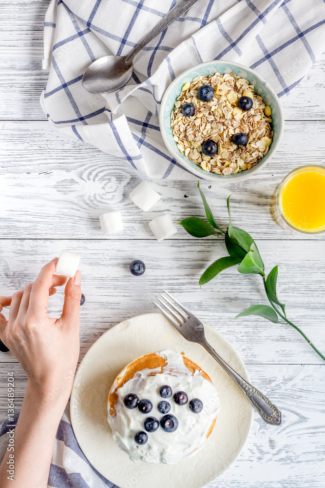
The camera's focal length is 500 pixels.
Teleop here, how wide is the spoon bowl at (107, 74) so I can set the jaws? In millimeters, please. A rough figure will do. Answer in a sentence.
It's about 39 mm across.
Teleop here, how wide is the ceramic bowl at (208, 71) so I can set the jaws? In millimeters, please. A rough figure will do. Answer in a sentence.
It's about 128 mm across.
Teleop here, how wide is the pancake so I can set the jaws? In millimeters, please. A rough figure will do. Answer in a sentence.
It's about 115 mm across.
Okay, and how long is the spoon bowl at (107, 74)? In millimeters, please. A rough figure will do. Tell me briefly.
About 59 mm.
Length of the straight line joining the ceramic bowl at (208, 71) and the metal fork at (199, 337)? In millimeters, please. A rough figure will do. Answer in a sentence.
I get 285 mm.
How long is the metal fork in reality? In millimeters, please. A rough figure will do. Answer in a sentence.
I'd put the metal fork at 193 mm.
